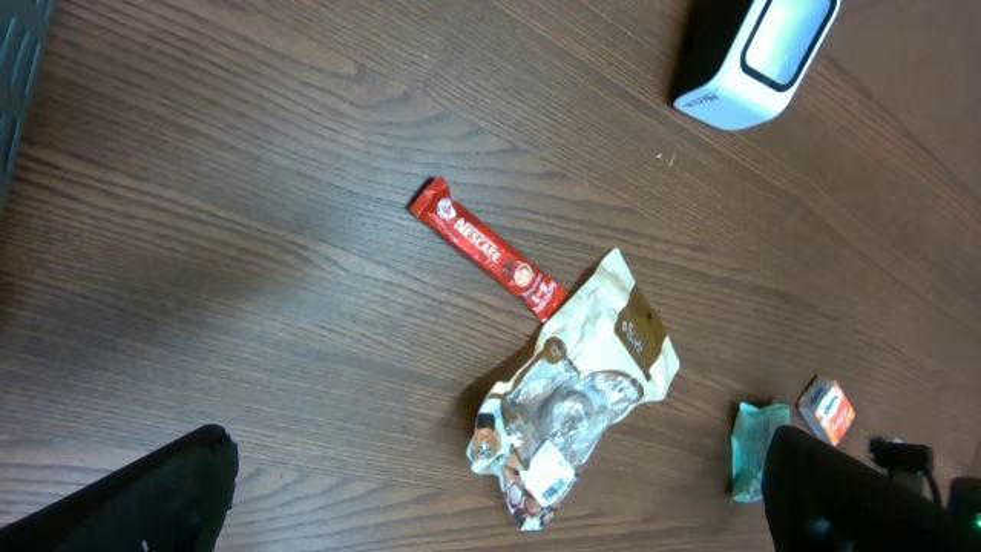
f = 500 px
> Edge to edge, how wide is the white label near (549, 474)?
3.9 centimeters
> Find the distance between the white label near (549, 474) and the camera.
41.7 centimeters
